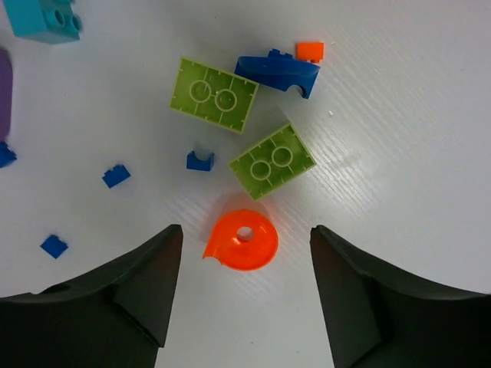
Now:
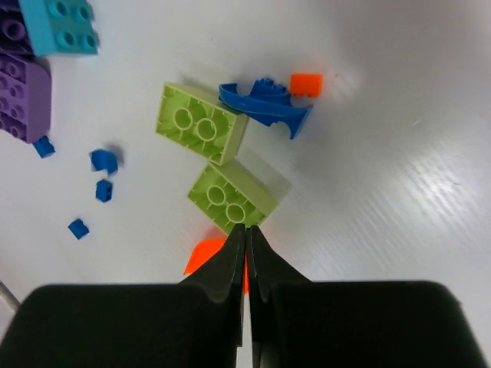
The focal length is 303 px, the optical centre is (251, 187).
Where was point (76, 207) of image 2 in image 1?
[49, 222]
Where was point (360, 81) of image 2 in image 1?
[352, 47]
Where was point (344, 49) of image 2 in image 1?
[336, 21]
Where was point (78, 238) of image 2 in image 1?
[55, 256]
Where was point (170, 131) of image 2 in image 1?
[186, 105]
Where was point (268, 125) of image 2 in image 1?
[285, 89]
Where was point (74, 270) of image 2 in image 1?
hidden
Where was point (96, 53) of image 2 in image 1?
[77, 38]
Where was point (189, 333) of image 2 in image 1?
on the gripper
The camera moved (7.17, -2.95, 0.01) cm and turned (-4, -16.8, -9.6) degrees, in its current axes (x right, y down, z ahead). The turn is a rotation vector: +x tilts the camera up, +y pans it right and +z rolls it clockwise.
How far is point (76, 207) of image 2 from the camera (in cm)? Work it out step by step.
Same point in image 1: (49, 222)
Lens distortion: small
Without the rotation = (49, 222) rotated by (4, 16.8, 9.6) degrees = (158, 175)
Parallax in x = 158 − 76 = 82 px
Pixels from centre = 158 − 251 = -93 px
Depth = (focal length × move right − pixels from centre × move ahead) ÷ parallax = (303 × 7.17 − (-93) × 0.01) ÷ 82 = (2172.51 − (-0.93)) ÷ 82 = 2173.44 ÷ 82 = 26.5 cm
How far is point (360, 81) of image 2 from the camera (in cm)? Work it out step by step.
Same point in image 1: (352, 47)
Lens distortion: small
Without the rotation = (352, 47) rotated by (4, 16.8, 9.6) degrees = (502, 24)
Parallax in x = 502 − 360 = 142 px
Pixels from centre = 502 − 251 = 251 px
Depth = (focal length × move right − pixels from centre × move ahead) ÷ parallax = (303 × 7.17 − 251 × 0.01) ÷ 142 = (2172.51 − 2.51) ÷ 142 = 2170 ÷ 142 = 15.3 cm
